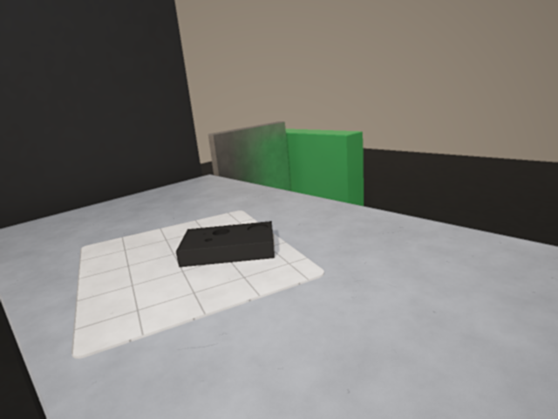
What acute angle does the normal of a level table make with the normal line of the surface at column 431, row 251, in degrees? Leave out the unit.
0
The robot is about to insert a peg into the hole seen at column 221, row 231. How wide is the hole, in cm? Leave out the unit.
2.4
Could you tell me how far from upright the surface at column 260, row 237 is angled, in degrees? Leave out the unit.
90
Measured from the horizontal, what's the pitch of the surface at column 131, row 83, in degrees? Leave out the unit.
90
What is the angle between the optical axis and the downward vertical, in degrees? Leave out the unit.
71
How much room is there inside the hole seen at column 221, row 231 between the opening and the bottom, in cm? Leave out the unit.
0.8
